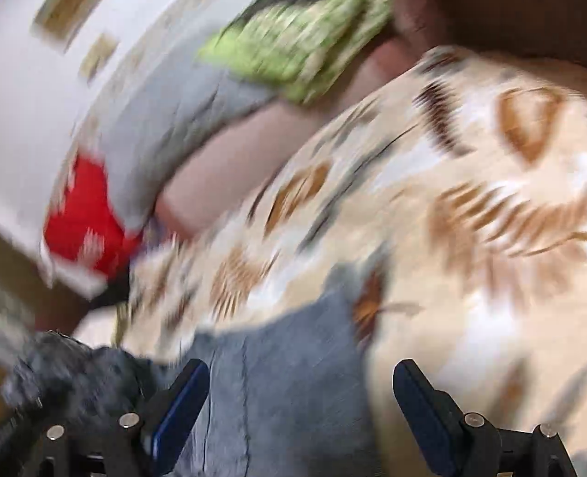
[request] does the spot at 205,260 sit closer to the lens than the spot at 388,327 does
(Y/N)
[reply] N
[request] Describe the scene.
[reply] A gripper with two dark fingers points at a dark grey cloth lying on a beige cover with a brown leaf pattern. Further back are a light grey cloth and a green patterned one, with something bright red at the left. The background is blurry and the view is tilted.
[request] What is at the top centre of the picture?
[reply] It is a green patterned cloth, possibly a towel.
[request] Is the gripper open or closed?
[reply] The gripper is open, with its two fingers spread apart.
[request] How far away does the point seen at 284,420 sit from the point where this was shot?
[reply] Approximately 191 mm
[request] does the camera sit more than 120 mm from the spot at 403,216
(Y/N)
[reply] Y
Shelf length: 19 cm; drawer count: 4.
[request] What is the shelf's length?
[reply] 19 cm
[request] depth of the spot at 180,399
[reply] Approximately 76 mm
